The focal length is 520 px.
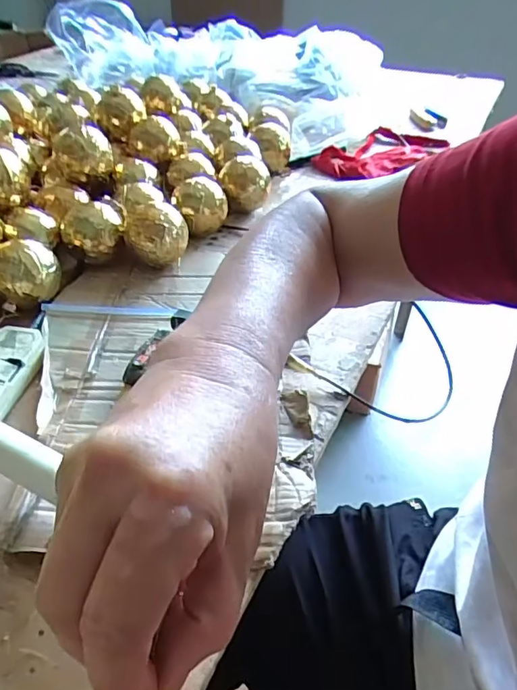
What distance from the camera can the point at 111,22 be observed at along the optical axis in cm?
109.8

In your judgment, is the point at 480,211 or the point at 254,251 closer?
the point at 480,211

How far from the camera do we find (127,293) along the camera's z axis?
2.070ft

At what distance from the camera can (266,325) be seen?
23.6 centimetres

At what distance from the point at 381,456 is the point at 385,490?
8.3 centimetres

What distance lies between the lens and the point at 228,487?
163 mm

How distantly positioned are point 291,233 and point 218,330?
115 millimetres

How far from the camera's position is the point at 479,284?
0.28m

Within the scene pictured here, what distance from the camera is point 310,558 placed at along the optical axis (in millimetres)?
510

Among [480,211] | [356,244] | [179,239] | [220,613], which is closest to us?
[220,613]

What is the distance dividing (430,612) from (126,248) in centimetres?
50.8

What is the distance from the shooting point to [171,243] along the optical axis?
623mm

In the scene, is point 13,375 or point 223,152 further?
point 223,152

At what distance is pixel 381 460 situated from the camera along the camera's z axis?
1290 millimetres

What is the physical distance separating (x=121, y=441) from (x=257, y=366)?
0.07m

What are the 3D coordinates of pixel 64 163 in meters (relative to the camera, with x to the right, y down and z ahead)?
(-0.257, -0.241, 0.694)

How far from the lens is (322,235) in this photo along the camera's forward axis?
0.33 metres

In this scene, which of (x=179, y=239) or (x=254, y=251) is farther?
(x=179, y=239)

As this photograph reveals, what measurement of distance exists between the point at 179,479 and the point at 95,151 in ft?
2.15

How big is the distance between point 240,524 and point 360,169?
2.625 feet

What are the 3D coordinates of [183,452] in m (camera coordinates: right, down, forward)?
(-0.022, 0.032, 0.156)

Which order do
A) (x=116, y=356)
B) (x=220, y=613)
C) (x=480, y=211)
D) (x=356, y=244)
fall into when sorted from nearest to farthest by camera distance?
(x=220, y=613) < (x=480, y=211) < (x=356, y=244) < (x=116, y=356)

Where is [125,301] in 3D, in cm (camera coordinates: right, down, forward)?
(-15.5, -5.1, 61.3)
